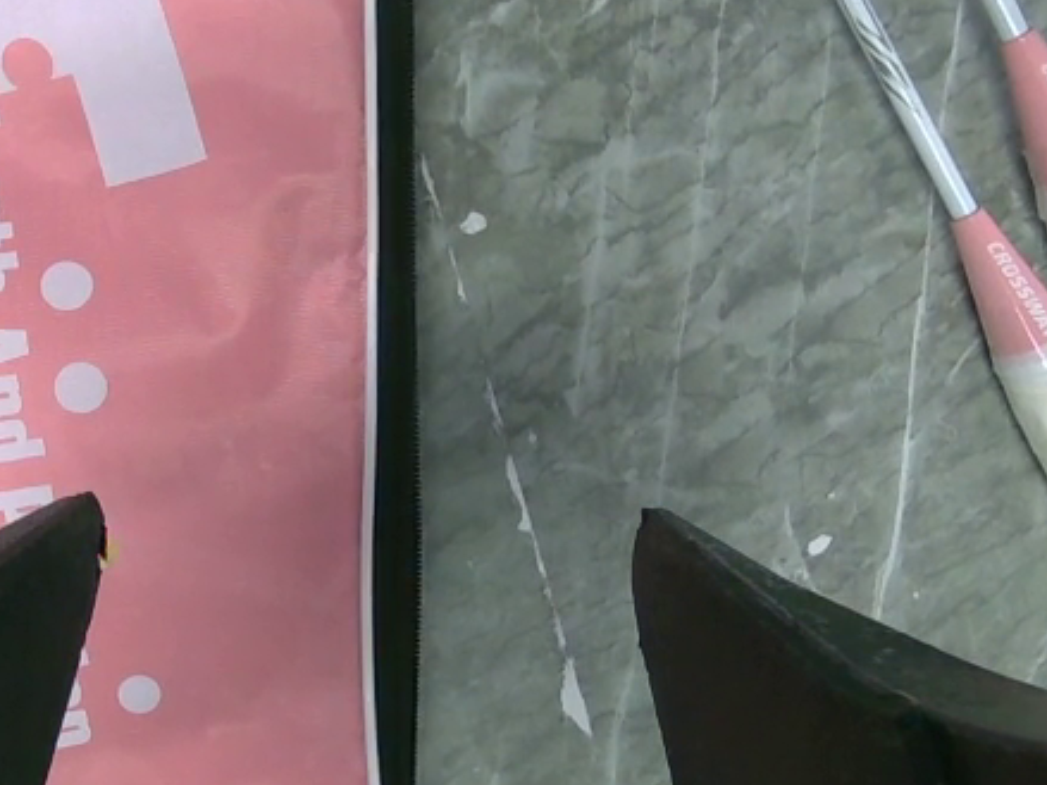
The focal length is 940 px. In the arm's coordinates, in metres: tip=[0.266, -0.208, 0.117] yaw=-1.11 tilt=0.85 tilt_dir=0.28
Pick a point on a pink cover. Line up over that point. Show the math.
Pink cover: at (96, 311)
Going straight down, the gripper lands at: (314, 465)
Offset right in the image ≈ -0.052 m
Offset up in the image ≈ 0.038 m
Image right, in the arm's axes = (cos(yaw), sin(yaw)) = (cos(-1.11), sin(-1.11)) = (0.445, -0.896)
Image up, in the arm's axes = (-sin(yaw), cos(yaw)) = (0.896, 0.445)
Move = offset right · image right + offset up · image up = -0.052 · (0.445, -0.896) + 0.038 · (0.896, 0.445) = (0.011, 0.064) m
Goal = tip + move = (0.266, -0.208) + (0.011, 0.064) = (0.277, -0.144) m
Distance to move = √(0.011² + 0.064²) = 0.065 m
Lined up already (within 0.02 m)? 0.065 ≥ 0.02, so no
